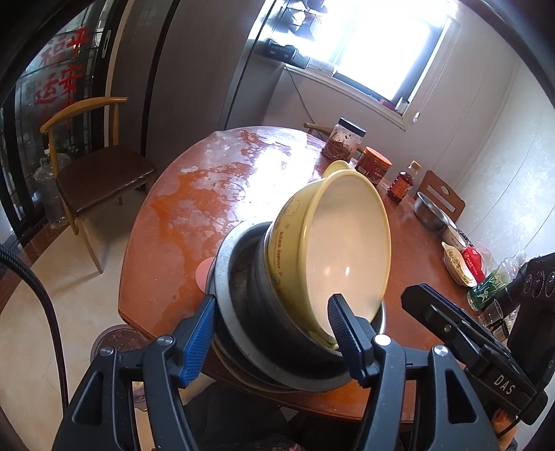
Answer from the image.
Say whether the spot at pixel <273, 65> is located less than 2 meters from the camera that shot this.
Yes.

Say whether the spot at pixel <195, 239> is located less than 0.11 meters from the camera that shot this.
No.

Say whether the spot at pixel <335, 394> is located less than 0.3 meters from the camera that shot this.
Yes.

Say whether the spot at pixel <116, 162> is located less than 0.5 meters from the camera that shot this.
No.

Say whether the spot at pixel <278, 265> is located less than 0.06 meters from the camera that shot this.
No.

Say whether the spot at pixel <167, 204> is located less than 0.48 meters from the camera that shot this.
Yes.

